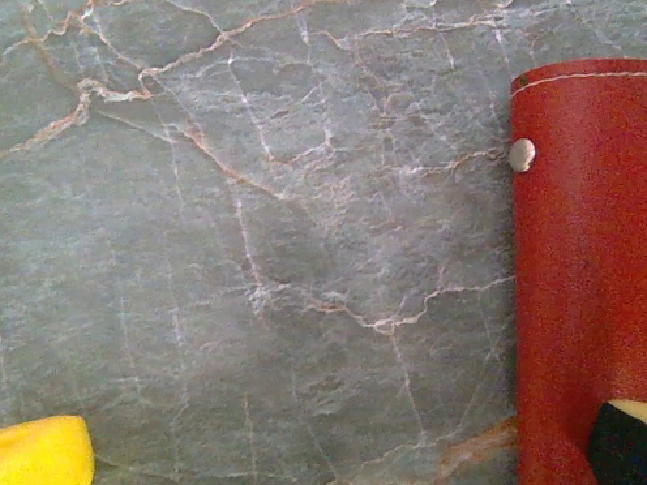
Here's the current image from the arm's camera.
<question>Would you say pixel (581, 370) lies more than 5 cm from where the camera is?
A: No
B: Yes</question>
<answer>B</answer>
<question>Would you say pixel (249, 462) lies more than 5 cm from where the camera is?
A: Yes
B: No</question>
<answer>A</answer>
<question>Would you say the card holder located at (641, 264) lies more than 6 cm from where the camera is?
A: No
B: Yes</question>
<answer>B</answer>
<question>Would you say pixel (562, 459) lies more than 5 cm from where the camera is?
A: No
B: Yes</question>
<answer>B</answer>
<question>Would you say pixel (161, 116) lies more than 20 cm from where the camera is?
A: No
B: Yes</question>
<answer>A</answer>
